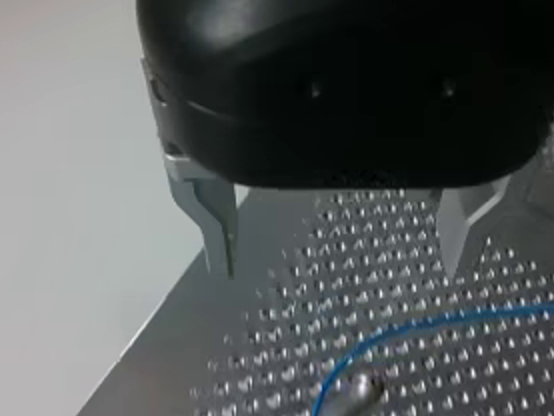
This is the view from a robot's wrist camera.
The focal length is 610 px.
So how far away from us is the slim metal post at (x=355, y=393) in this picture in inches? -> About 15.1 in
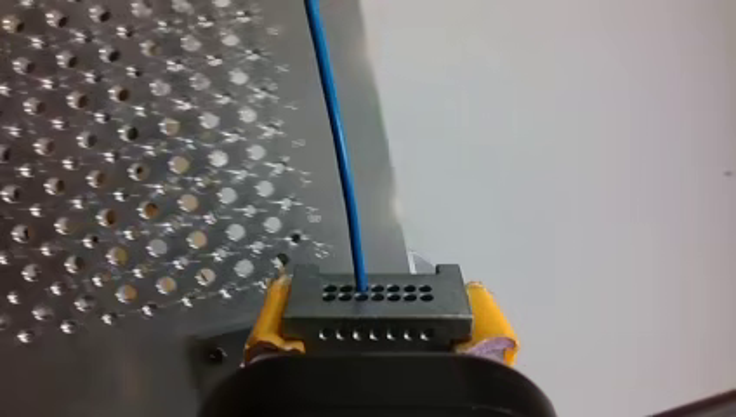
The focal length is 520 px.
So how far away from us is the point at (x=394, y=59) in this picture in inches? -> About 12.2 in
